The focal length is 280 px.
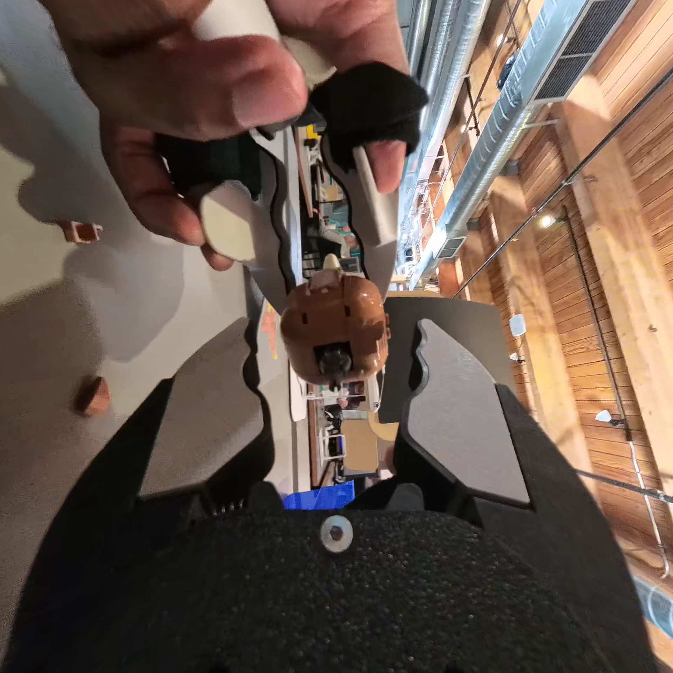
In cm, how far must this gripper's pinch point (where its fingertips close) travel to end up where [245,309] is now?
20.1

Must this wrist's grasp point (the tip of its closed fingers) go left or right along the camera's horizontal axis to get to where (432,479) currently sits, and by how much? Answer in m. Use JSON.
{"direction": "right", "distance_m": 0.023}

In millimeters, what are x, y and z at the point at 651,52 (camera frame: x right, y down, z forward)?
(2450, -2208, 2197)

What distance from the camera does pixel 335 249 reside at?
13.614ft

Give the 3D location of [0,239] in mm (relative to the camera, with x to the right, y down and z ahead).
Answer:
(-111, -32, 93)

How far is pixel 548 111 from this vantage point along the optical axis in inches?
111.76

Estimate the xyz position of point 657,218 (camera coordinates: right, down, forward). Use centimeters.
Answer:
(255.9, -94.1, 225.1)

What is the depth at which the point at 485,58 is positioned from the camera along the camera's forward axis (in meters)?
4.116

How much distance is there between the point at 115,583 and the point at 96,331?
115 mm

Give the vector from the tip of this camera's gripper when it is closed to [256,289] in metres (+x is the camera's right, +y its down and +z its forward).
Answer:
(-0.102, -0.052, 0.217)

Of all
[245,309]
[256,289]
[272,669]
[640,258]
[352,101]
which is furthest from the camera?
[640,258]

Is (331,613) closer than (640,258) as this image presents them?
Yes

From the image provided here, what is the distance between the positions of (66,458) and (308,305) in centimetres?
11.1

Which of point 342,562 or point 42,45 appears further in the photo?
point 42,45

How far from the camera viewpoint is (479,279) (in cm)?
496.2

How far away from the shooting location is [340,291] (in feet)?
0.402

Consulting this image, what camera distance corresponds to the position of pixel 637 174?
2.378 m

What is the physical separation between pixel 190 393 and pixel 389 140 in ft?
0.366

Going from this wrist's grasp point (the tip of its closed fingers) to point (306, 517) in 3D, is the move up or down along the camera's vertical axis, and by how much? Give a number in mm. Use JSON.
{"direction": "down", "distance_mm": 42}

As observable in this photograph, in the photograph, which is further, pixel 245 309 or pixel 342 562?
pixel 245 309

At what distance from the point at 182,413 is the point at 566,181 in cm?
332.7

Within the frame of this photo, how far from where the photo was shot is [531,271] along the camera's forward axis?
3.612m

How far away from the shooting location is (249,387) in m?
0.086

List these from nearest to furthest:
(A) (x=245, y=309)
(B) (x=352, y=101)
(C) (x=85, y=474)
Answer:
1. (C) (x=85, y=474)
2. (B) (x=352, y=101)
3. (A) (x=245, y=309)

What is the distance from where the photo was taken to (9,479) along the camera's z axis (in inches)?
3.57

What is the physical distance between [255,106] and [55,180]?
10.9cm

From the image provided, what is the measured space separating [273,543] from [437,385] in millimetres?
62
